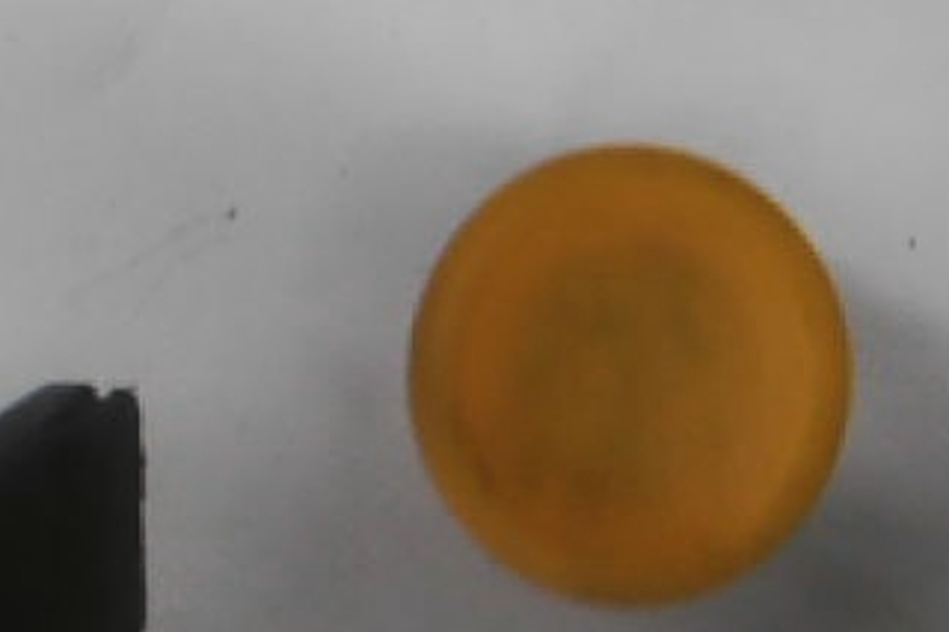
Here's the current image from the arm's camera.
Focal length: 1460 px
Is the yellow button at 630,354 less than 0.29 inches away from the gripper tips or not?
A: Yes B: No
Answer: B
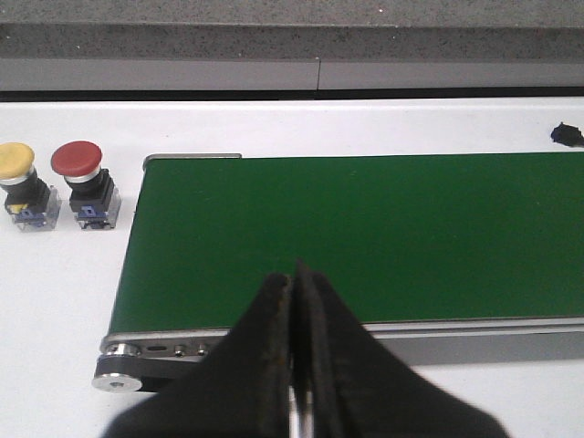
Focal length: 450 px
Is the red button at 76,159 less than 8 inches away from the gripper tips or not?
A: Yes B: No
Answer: B
